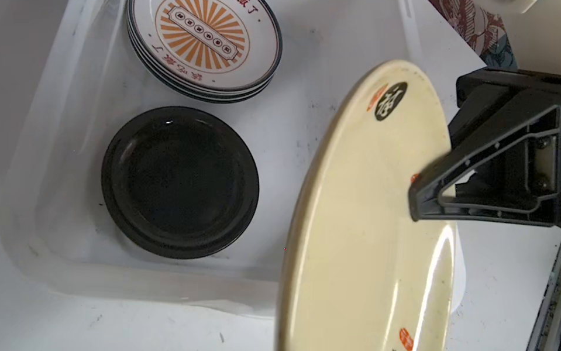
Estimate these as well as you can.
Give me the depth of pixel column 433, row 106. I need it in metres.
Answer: 0.168
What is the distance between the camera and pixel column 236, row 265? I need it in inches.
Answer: 15.7
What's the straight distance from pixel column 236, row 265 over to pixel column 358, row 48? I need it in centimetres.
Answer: 28.3
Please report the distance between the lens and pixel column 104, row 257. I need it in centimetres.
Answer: 35.1
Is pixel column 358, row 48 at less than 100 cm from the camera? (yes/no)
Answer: yes
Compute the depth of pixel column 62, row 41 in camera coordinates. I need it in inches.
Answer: 10.0
